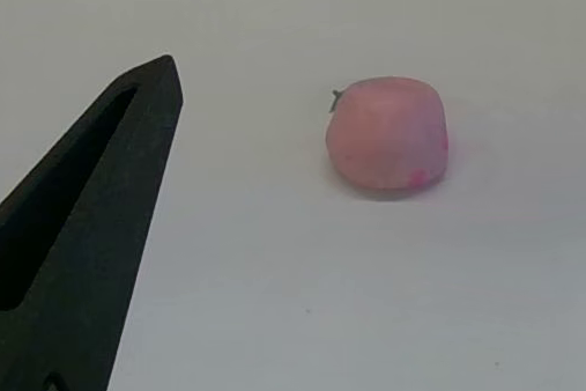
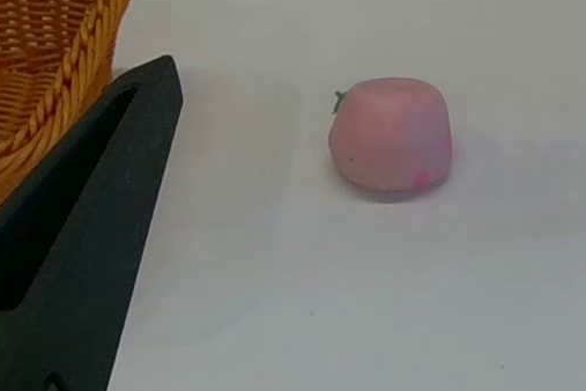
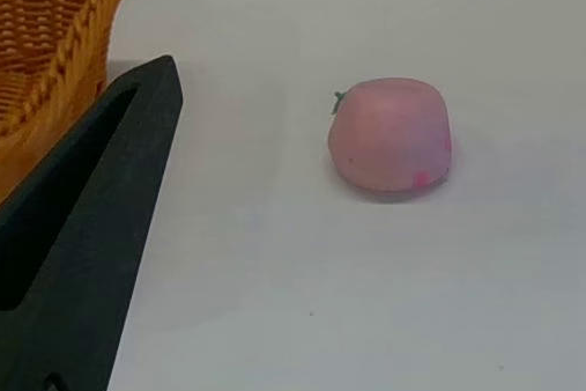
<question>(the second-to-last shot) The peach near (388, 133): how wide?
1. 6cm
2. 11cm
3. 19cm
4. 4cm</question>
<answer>1.</answer>
